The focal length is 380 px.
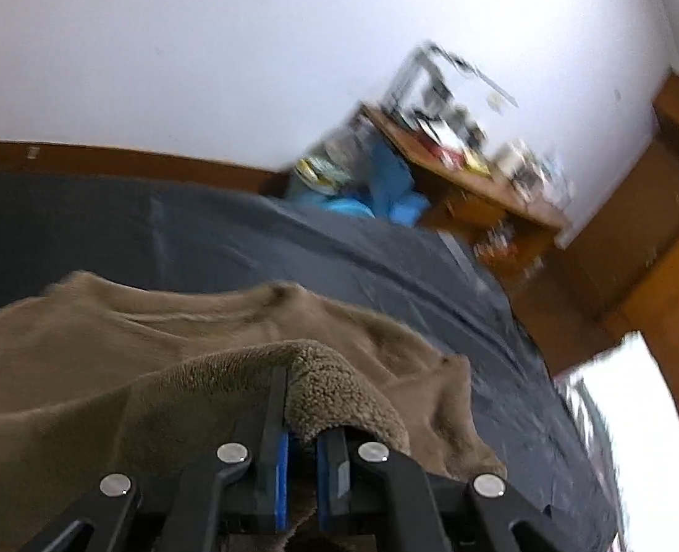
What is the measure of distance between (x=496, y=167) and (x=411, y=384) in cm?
242.3

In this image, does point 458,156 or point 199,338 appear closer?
point 199,338

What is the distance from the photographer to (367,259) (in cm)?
55.0

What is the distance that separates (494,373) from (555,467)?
0.178 metres

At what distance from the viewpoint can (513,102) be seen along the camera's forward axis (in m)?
2.119

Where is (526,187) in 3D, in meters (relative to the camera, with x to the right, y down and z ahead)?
(1.320, -0.611, 2.378)

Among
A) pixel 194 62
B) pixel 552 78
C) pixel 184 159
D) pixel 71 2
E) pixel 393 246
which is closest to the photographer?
pixel 393 246

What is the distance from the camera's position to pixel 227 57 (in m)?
1.326

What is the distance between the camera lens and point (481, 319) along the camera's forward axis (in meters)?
0.586

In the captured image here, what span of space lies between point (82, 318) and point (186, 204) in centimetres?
23.7

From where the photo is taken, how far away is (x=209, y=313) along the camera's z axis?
1.126 ft

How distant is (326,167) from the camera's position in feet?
5.844

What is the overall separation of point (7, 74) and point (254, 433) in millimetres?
1711

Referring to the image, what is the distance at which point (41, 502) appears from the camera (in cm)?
12.8

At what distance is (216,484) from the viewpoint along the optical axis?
64mm

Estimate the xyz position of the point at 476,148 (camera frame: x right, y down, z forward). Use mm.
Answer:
(890, -810, 2223)

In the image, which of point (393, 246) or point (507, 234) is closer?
point (393, 246)

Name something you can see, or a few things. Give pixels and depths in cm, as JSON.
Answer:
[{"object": "cluttered wooden desk", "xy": [467, 167], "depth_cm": 189.1}]
